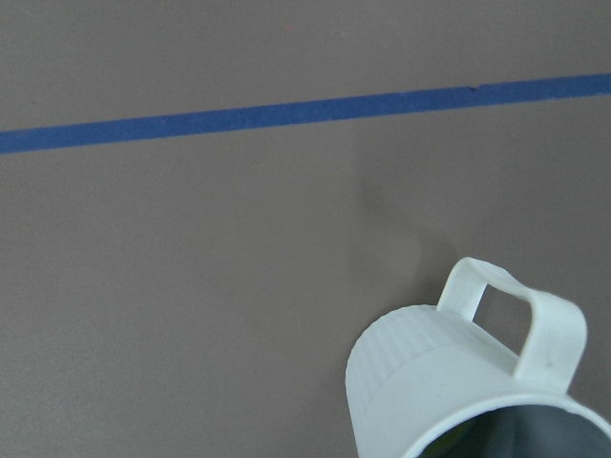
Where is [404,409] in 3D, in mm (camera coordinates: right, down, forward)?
(34, 62, 153)

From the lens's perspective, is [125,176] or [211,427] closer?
[125,176]

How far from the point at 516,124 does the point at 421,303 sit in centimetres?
9.8

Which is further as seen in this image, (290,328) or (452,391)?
(290,328)

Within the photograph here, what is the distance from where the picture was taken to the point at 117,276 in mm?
216

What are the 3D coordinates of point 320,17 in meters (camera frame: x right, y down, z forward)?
(0.007, -0.097, 0.202)

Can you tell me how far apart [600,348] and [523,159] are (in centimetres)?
10.7

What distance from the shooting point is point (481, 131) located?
212mm

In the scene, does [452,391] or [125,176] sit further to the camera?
[125,176]

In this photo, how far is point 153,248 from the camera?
21.4 cm

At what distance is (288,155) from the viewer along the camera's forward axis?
8.28 inches

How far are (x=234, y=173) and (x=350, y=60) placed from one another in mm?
75

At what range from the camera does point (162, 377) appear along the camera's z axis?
0.735ft

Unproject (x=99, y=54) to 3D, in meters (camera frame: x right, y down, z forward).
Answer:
(-0.093, -0.080, 0.201)

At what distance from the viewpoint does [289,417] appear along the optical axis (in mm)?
230

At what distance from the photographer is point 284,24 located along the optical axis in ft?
0.66

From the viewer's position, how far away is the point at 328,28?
7.99 inches

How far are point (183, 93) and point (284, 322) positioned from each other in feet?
0.39

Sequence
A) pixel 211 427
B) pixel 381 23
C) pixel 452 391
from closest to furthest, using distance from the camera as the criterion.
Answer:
pixel 452 391
pixel 381 23
pixel 211 427

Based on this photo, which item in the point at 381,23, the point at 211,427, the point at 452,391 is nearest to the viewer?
the point at 452,391

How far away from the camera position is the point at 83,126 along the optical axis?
20.5cm

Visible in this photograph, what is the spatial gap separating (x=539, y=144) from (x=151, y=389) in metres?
0.23

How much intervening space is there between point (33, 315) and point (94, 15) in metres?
0.14
